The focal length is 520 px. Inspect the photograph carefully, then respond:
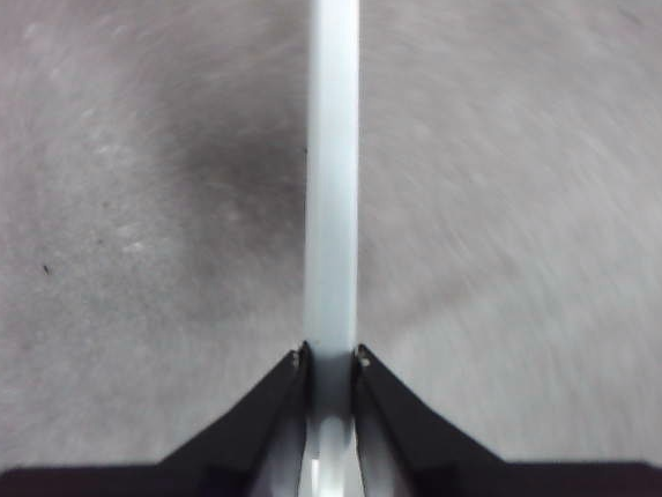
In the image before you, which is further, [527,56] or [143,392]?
[527,56]

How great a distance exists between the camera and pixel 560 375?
0.890 feet

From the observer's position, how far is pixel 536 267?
0.28m

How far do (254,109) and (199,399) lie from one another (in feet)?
0.51

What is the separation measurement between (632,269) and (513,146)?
9.3cm

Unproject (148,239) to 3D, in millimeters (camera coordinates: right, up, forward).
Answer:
(-94, 4, 270)

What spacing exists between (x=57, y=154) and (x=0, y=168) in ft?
0.09

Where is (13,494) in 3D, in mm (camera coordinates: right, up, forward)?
(-32, -25, 53)

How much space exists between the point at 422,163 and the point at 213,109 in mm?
119

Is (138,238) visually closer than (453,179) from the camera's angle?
Yes

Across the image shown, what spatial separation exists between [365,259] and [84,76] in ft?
0.60

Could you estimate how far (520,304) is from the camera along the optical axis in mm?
278

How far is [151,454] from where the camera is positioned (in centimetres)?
24.7

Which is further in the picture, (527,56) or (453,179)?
(527,56)

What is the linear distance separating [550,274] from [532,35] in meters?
0.14

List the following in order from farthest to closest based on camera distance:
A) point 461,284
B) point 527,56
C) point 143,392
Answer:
point 527,56, point 461,284, point 143,392

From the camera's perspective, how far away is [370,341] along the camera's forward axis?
26.7 cm

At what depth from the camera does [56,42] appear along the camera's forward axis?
29.2cm

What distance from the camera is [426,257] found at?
10.99 inches

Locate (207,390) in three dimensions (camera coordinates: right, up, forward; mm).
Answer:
(-60, -69, 255)

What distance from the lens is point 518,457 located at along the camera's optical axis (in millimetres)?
261

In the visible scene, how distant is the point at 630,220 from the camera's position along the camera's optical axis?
0.29 m

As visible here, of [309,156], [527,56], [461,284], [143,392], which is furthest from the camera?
[527,56]
